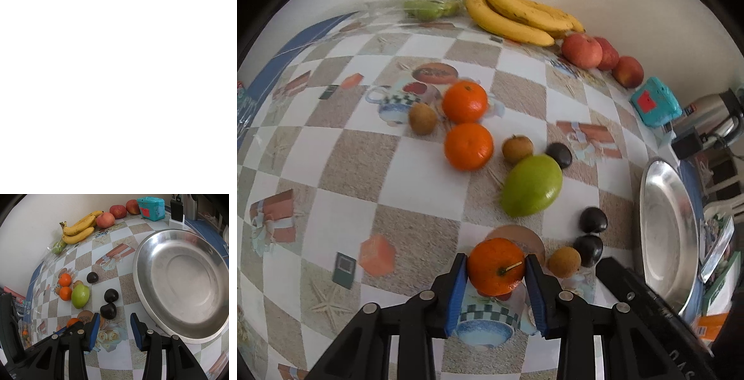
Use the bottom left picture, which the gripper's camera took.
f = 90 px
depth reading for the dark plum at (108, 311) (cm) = 13.9
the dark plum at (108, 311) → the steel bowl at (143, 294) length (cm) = 6.2
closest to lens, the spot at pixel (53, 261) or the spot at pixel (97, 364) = spot at pixel (97, 364)
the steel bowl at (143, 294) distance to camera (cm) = 11.7
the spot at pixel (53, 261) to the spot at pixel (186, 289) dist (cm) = 53.9
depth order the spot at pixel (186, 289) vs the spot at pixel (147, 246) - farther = spot at pixel (147, 246)
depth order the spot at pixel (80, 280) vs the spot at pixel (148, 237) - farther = spot at pixel (80, 280)
